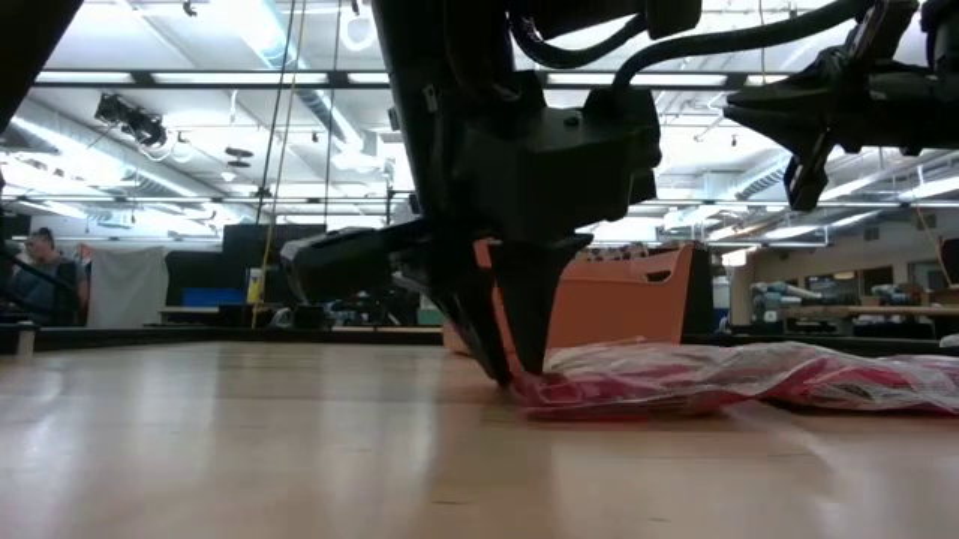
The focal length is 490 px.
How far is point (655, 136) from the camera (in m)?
0.18
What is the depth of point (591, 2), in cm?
18.3
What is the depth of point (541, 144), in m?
0.16
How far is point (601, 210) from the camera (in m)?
0.17
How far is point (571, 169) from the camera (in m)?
0.15
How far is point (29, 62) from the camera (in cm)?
34.7
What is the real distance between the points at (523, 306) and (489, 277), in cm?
4.9
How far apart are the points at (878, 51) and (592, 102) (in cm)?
30.0
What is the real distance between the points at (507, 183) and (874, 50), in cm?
34.7
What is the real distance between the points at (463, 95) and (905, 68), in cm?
41.8
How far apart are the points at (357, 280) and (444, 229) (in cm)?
5.6
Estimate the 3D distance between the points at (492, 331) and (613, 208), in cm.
8.6
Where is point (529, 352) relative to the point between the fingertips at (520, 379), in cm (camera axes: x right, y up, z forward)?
0.5, 1.4, -0.1
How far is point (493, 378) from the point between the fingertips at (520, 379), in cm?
1.5
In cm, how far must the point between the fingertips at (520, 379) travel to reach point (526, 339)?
2.1
